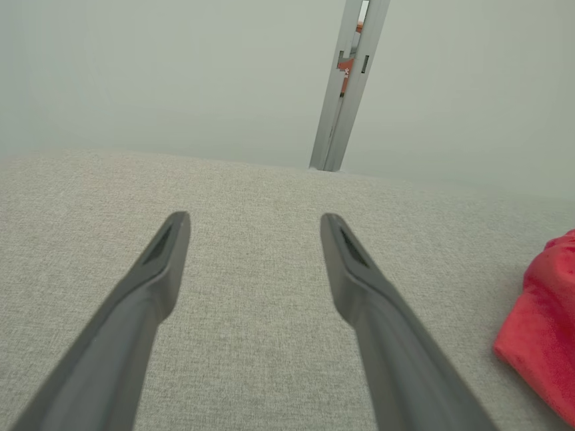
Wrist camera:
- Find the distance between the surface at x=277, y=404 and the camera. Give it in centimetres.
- 19.1cm
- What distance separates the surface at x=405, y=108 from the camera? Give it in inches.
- 29.1in
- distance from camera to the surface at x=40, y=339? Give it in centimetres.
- 18.6cm
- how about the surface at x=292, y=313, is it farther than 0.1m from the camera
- yes
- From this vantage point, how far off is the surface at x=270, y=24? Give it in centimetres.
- 61.7cm
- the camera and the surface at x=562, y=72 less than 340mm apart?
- no
